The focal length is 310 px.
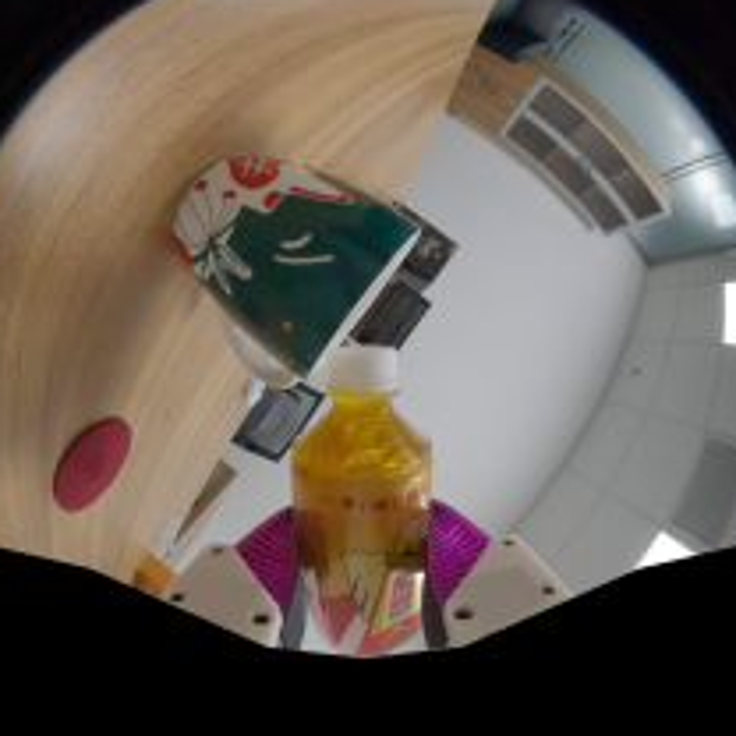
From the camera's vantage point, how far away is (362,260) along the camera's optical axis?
9.8 centimetres

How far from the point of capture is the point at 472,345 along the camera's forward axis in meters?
1.759

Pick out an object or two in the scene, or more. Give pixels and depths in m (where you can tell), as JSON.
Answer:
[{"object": "floral mug", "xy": [306, 260], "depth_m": 0.100}, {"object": "bench", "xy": [111, 231]}]

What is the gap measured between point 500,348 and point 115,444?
6.224 feet

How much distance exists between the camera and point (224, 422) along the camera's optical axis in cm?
52.1

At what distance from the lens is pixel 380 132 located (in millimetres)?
246

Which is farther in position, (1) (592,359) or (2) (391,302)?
(1) (592,359)

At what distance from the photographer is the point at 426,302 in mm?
507

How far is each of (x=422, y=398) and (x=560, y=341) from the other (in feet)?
3.419

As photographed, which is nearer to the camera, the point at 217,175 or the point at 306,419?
the point at 217,175

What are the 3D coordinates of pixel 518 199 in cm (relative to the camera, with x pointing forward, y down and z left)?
(170.0, -115.9, -102.8)

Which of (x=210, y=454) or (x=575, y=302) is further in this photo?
(x=575, y=302)

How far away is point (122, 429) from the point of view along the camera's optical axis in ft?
0.572

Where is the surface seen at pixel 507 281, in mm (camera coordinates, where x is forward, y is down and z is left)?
(1739, -545, -870)

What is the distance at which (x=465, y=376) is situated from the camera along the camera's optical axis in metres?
1.772

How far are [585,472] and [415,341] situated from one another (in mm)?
1521

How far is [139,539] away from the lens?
1.136 feet

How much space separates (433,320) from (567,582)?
1.840m
